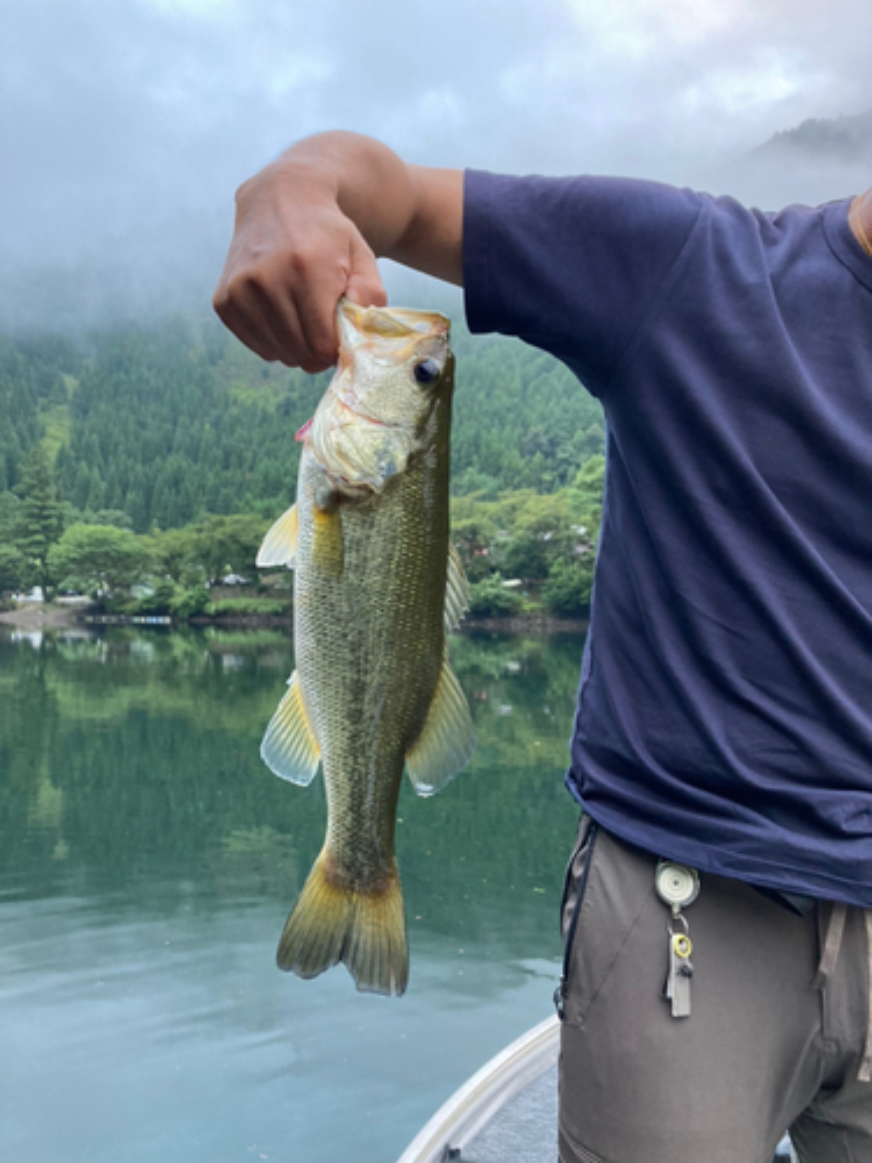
Q1. how far away is the pant pocket from the camera in this shot
Round it.
A1. 124 cm.

Q2. Give the depth of the spot at (349,387) relative to the camera. Round it.
A2. I'd say 129 cm.

Q3. The pant pocket @ (601,917) is how far from the spot at (854,685)? Round it.
A3. Approximately 29 cm.

Q4. depth of the spot at (324,898)
Round it.
A4. 134 cm or so.

Q5. Depth to the spot at (738,245), please. Round it.
A5. Estimated at 125 cm.

